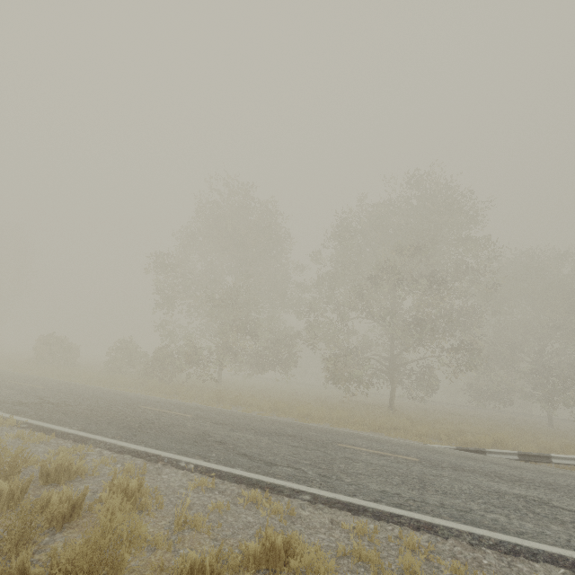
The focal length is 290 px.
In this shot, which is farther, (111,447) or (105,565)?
(111,447)

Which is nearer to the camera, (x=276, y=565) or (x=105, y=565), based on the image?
(x=105, y=565)

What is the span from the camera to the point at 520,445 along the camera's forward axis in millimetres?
13922

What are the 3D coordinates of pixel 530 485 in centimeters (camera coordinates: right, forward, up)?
(588, 695, -479)

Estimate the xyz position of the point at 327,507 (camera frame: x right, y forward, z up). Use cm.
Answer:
(70, 500, -382)

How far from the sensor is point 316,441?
8.73 meters

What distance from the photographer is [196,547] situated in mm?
3562

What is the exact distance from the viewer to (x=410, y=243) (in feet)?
67.4

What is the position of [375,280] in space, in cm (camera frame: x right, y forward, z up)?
(571, 1855, 43)

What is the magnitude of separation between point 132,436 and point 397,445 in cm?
831

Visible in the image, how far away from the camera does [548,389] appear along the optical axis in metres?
22.8

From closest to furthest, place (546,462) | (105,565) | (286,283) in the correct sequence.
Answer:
1. (105,565)
2. (546,462)
3. (286,283)

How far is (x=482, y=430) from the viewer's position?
1620cm

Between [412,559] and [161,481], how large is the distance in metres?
4.31

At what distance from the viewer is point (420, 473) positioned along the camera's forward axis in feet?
22.4

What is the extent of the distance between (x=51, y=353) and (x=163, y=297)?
10.3 m

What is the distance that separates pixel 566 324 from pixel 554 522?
86.7 feet

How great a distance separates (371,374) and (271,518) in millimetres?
20912

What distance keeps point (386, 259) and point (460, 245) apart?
7.19 m

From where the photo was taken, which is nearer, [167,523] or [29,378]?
[167,523]

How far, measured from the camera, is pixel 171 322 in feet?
86.6

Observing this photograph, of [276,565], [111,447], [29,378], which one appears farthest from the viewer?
[29,378]
